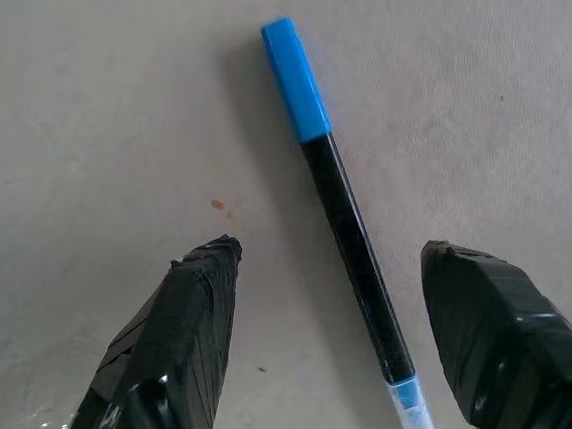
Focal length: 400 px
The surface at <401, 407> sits 12.5 centimetres from the camera.
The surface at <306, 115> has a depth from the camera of 10.9 centimetres.
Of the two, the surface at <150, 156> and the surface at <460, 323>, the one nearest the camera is the surface at <460, 323>.
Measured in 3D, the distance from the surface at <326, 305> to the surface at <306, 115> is 5.7 centimetres.
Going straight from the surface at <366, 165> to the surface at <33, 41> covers 10.3 centimetres.
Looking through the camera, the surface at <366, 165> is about 11.3 centimetres away.
